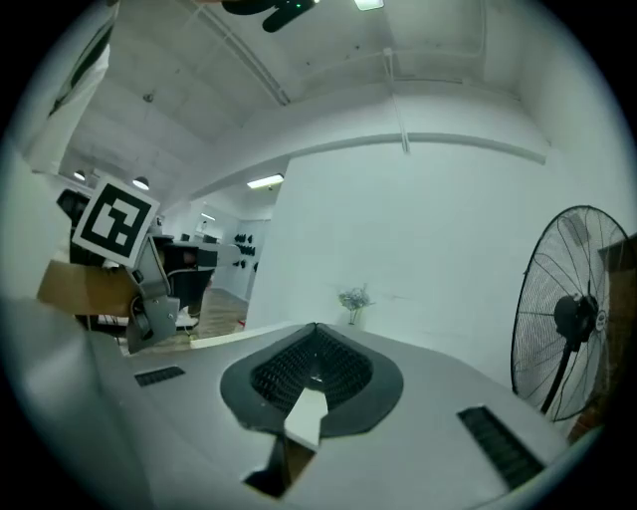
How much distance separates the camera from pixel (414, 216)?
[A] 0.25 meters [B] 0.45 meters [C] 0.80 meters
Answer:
C
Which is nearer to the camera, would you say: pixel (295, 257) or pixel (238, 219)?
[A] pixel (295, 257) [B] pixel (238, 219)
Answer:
A
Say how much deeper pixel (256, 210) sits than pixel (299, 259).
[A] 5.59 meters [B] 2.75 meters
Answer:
B
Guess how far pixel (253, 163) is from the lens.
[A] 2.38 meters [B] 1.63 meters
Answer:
B
